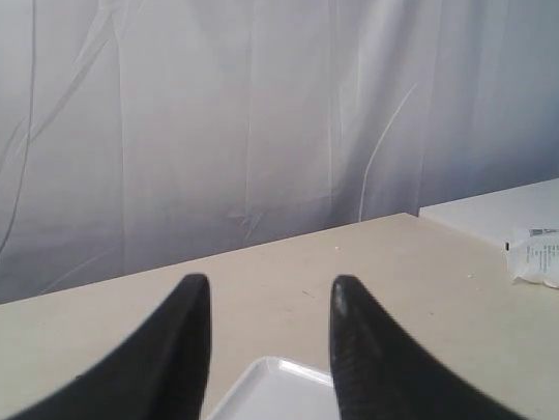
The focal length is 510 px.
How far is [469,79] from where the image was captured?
1.259 meters

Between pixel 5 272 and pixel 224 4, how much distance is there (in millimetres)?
583

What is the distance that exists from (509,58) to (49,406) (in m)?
1.453

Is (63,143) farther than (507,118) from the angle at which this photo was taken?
No

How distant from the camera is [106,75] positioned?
0.814 meters

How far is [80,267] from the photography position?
904mm

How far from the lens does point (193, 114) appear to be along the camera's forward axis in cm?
91.4

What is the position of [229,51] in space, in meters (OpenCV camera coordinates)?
(-0.092, -0.289, 0.912)

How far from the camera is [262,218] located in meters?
1.062

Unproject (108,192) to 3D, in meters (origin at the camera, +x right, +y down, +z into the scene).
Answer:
(-0.298, -0.031, 0.882)

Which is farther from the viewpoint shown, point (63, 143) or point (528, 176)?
point (528, 176)

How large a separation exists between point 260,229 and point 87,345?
1.629 ft

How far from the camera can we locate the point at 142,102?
2.820 feet

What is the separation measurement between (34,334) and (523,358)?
0.599 metres

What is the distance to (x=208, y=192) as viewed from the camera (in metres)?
0.981

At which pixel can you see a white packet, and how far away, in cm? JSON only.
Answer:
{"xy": [557, 258], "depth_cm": 82.5}

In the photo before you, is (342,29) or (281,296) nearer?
(281,296)

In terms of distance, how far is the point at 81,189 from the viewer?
85.8cm
